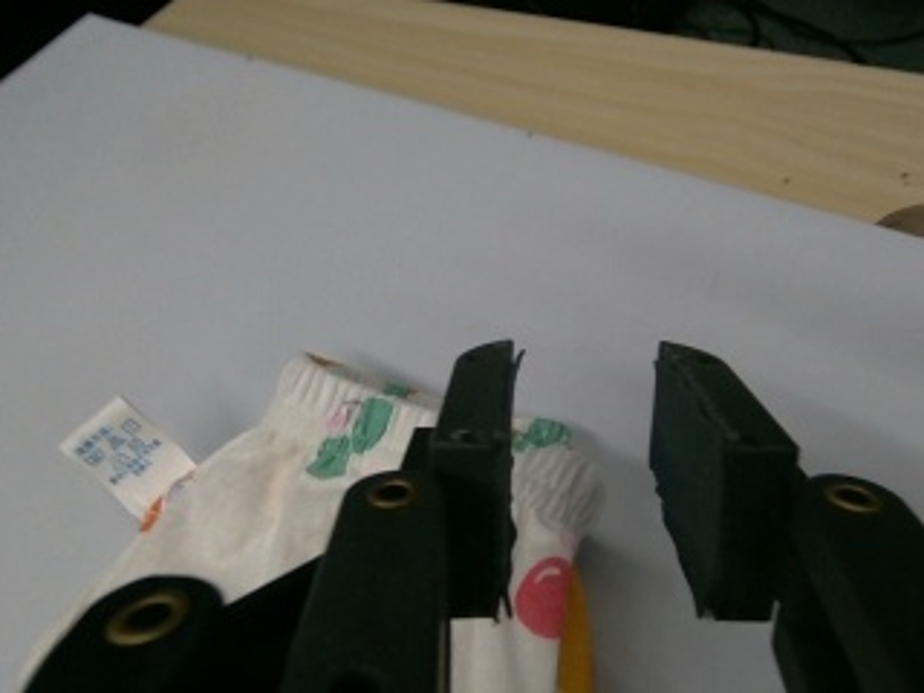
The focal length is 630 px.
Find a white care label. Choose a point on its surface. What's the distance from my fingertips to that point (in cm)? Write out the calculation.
Where the fingertips would meet: at (571, 383), depth: about 11.2 cm
White care label: at (119, 446), depth: about 17.2 cm
Forward = object depth - fingertip depth = 17.2 - 11.2 = 6.0 cm
Right of the fingertips: about -12.0 cm
Down from the fingertips: about 2.1 cm
Straight-line distance = sqrt(forward^2 + right^2 + down^2) = sqrt(6.0^2 + (-12.0)^2 + 2.1^2) = 13.6 cm
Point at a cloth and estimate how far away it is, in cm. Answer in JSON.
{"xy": [241, 524], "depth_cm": 15.9}
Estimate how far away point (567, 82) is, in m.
0.297
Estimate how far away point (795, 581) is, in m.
0.069
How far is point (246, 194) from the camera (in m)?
0.278
